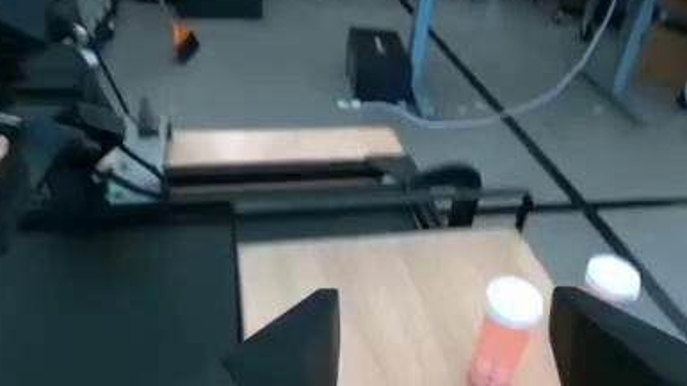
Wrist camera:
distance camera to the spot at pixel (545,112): 294 centimeters
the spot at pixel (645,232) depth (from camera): 212 centimeters
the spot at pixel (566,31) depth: 412 centimeters
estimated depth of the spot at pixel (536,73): 338 centimeters
